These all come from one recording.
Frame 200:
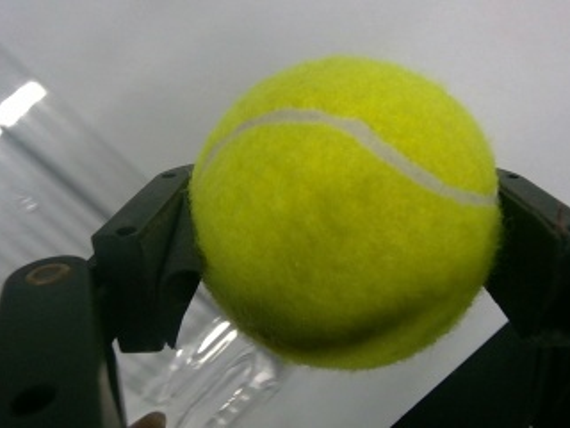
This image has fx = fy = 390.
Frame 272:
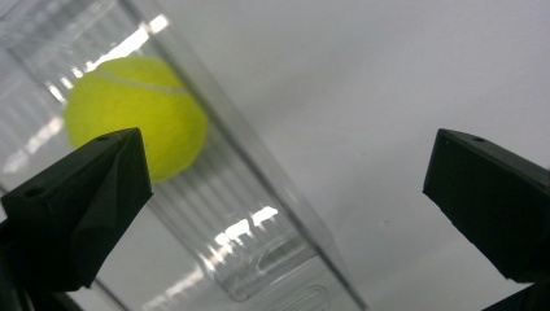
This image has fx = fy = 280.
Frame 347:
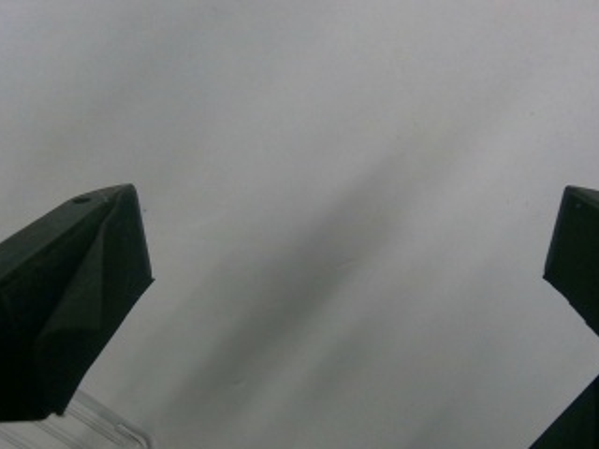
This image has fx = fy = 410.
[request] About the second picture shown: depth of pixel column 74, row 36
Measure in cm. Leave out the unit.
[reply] 17.5
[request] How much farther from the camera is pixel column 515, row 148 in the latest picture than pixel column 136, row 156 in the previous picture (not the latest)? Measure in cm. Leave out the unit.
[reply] 6.6
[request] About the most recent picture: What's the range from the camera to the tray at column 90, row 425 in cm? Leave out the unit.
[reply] 15.6
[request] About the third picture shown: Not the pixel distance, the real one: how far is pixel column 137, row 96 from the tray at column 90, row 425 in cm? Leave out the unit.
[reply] 12.1
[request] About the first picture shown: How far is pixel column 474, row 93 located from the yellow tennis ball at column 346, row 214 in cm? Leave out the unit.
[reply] 19.2
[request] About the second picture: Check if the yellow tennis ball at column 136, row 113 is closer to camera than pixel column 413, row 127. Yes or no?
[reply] Yes
